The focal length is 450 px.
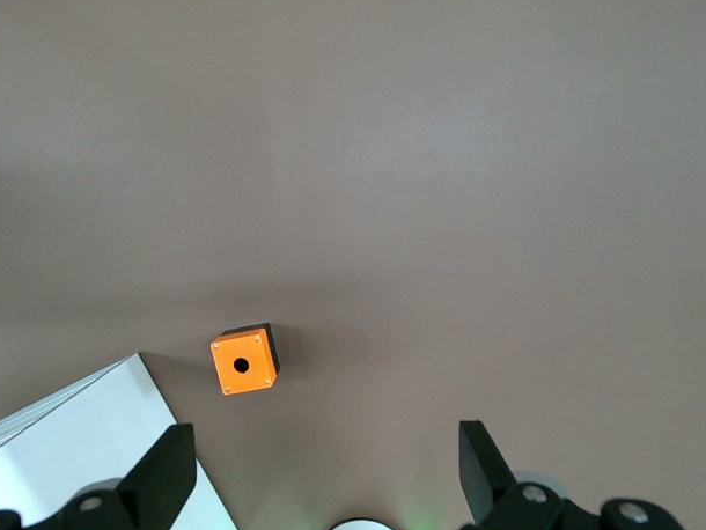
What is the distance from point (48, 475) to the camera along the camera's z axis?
0.442 metres

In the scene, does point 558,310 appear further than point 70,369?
No

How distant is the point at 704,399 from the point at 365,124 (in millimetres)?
650

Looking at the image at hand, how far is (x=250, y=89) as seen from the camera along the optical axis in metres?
0.624

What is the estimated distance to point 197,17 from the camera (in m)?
0.613

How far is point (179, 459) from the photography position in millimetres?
137

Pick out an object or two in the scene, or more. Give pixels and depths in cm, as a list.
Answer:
- orange cube (244, 361): 63.1 cm

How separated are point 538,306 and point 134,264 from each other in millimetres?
601

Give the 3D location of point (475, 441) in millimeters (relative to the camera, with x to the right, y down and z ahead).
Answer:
(36, 52, 131)

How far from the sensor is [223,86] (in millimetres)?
625

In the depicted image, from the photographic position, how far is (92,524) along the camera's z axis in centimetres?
9.7

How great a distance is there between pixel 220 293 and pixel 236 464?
0.278 metres

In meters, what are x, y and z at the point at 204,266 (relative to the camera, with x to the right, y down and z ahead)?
(-0.220, 0.003, 0.663)

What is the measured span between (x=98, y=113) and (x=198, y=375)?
0.409m

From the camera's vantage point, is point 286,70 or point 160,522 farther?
point 286,70

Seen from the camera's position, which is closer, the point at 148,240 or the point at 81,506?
the point at 81,506

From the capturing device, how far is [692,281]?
0.637m

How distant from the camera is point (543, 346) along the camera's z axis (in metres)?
0.660
